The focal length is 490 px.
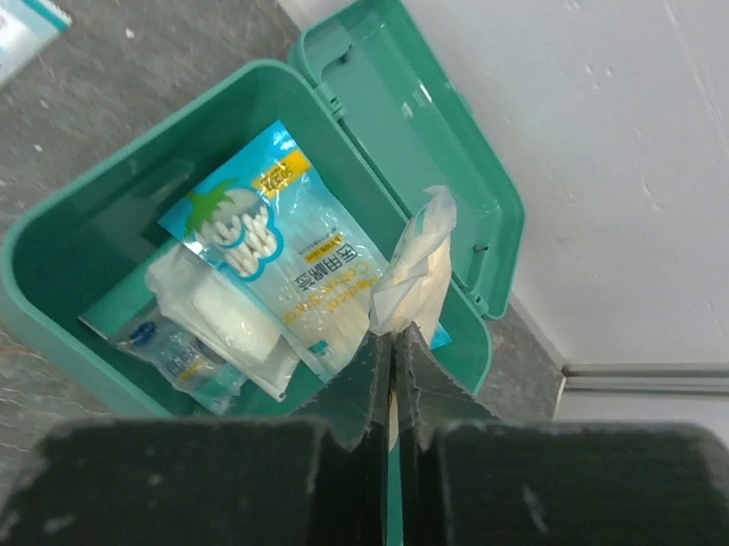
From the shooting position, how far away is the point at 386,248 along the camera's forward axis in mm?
300

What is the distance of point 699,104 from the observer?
1.069 feet

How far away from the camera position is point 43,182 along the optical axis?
28.0 cm

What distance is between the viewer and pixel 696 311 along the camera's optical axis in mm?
456

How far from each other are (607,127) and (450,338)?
0.689 ft

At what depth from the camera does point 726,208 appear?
0.37m

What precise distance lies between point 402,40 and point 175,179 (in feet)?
0.66

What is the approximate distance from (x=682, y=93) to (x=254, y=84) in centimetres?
29.0

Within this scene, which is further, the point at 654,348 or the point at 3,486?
the point at 654,348

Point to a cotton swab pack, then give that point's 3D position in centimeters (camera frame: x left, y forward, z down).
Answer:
(283, 263), at (4.8, 30.0, -0.6)

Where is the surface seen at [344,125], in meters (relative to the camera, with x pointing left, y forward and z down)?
(0.010, 0.263, -0.078)

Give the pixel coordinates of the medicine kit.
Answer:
(113, 212)

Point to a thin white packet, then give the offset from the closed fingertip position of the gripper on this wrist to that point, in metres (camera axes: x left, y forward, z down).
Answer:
(417, 266), offset (-0.007, -0.001, -0.019)

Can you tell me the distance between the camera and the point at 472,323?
30.7 centimetres

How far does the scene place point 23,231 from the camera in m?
0.17

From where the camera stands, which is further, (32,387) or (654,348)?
(654,348)

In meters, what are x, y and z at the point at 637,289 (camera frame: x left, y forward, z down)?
(-0.273, 0.472, 0.017)

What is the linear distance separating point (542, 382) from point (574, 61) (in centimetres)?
35.4

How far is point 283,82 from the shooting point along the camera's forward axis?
24.3 centimetres

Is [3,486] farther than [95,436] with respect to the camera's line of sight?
Yes
